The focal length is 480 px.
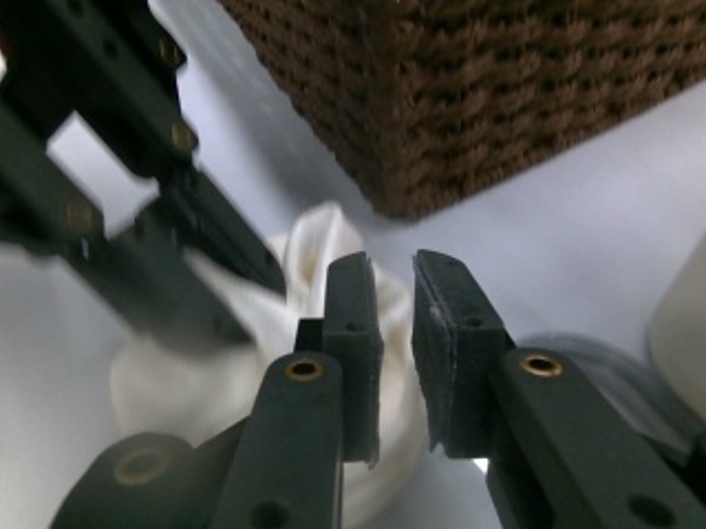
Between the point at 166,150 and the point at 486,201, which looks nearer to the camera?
the point at 166,150

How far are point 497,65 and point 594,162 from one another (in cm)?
7.3

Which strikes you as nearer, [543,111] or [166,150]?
[166,150]

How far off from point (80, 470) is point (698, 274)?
0.574 feet

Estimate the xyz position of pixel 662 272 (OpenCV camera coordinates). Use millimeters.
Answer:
(104, 3, 161)

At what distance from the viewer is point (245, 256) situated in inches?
4.38

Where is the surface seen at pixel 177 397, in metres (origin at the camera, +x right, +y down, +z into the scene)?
(-0.039, 0.030, 0.106)

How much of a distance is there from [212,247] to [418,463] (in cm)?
7.8

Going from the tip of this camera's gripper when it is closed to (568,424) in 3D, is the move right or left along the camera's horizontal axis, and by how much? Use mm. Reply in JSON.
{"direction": "right", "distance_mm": 17}

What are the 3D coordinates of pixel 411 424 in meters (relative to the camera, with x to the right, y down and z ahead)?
(0.014, 0.037, 0.111)

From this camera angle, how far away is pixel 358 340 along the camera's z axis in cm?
7.1

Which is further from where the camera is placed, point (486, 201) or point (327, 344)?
point (486, 201)

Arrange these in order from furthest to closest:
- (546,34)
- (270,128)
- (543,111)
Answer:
(270,128), (543,111), (546,34)

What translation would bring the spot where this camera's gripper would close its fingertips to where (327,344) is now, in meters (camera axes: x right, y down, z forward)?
(-0.012, 0.004, -0.040)

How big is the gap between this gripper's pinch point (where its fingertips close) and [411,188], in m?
0.069

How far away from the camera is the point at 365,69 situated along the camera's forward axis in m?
0.147

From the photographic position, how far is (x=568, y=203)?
0.600 feet

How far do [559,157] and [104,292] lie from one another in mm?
176

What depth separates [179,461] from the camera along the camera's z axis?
2.21 inches

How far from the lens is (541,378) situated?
0.064 meters

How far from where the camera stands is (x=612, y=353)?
0.471 feet

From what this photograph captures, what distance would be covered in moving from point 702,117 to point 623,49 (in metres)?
0.061

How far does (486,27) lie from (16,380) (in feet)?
0.613

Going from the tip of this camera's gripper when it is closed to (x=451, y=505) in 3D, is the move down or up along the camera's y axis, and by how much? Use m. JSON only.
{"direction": "down", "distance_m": 0.055}

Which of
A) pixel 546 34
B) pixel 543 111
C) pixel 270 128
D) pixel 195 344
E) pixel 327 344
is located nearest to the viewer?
pixel 327 344

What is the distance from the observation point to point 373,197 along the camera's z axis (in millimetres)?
183

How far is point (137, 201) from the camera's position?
0.674ft
